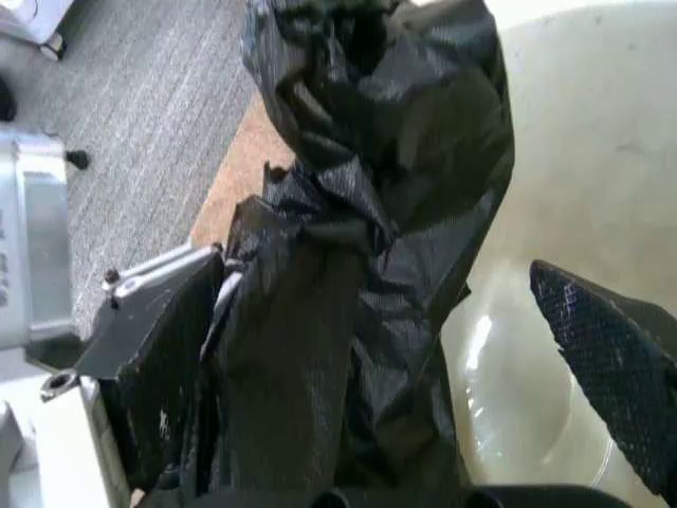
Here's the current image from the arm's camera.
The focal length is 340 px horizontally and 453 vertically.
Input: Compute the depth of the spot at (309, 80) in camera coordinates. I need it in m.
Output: Around 0.117 meters.
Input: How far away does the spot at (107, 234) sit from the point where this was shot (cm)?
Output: Close to 66.7 centimeters.
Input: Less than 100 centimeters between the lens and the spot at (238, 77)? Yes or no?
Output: yes
